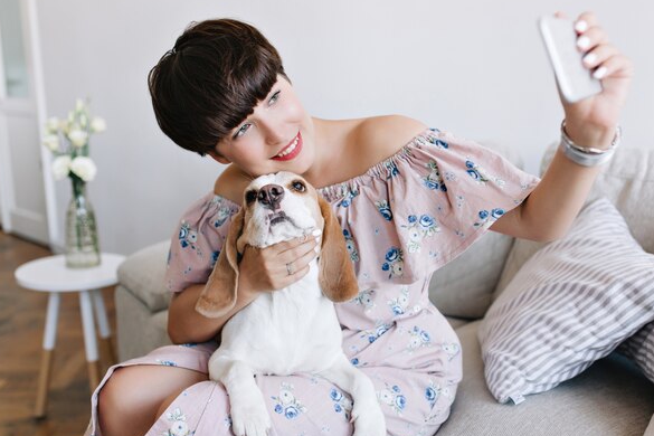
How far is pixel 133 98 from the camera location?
3.06m

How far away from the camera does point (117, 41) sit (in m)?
3.08

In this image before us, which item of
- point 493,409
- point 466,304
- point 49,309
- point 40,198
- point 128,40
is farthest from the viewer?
point 40,198

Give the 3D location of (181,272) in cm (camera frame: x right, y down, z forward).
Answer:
(-29, 11, 135)

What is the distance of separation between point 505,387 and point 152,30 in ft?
7.41

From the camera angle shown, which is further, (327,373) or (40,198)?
(40,198)

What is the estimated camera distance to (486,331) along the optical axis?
1.48 metres

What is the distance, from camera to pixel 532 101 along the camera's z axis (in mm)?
1867

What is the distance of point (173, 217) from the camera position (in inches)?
118

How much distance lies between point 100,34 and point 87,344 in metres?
1.66

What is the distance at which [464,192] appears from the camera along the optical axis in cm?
117

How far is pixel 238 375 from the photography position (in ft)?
3.49

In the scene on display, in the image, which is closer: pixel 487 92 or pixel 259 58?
pixel 259 58

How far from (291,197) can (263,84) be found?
22 centimetres

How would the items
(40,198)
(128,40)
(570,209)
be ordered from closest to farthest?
(570,209) < (128,40) < (40,198)

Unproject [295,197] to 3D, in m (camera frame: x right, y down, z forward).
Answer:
(-0.05, -0.03, 1.07)

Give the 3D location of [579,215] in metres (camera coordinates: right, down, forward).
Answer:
(0.58, -0.01, 1.51)

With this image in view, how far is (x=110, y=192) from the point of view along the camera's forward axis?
3405 mm

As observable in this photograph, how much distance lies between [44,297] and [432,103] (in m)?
2.28

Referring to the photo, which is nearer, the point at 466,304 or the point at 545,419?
the point at 545,419

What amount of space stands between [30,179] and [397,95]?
120 inches

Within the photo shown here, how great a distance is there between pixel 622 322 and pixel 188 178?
2.05m

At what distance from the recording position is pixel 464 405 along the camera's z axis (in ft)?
4.24
